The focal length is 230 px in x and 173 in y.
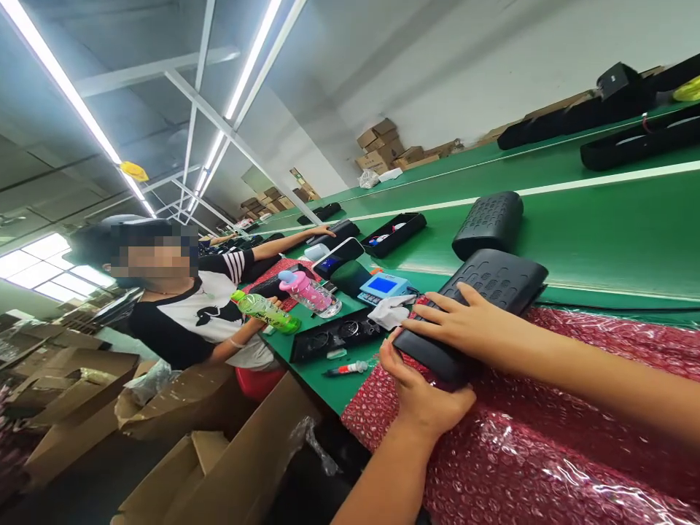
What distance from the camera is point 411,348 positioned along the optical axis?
0.902 ft

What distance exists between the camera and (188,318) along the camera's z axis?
680 mm

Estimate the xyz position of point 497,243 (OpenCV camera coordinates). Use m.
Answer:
(0.282, -0.049, 0.450)

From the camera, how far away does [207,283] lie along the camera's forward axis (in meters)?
0.806

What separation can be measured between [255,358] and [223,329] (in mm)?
225

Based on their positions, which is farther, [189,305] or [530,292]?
[189,305]

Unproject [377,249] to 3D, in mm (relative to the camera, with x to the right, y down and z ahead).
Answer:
(86, -55, 725)

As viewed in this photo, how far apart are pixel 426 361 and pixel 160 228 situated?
79.9cm

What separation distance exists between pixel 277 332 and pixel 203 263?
0.554 m

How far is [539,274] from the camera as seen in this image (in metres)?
0.299

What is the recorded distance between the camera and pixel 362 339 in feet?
1.530

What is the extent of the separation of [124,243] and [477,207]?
0.882 metres

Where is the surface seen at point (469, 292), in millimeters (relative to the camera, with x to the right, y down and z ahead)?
(136, 46, 266)

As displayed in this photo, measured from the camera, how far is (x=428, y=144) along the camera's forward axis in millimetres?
3996

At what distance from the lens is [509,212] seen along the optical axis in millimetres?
506

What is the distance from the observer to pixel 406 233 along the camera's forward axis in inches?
29.28

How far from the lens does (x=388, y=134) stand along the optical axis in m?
3.393

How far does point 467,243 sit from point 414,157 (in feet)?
12.402

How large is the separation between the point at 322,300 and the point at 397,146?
4.033 meters
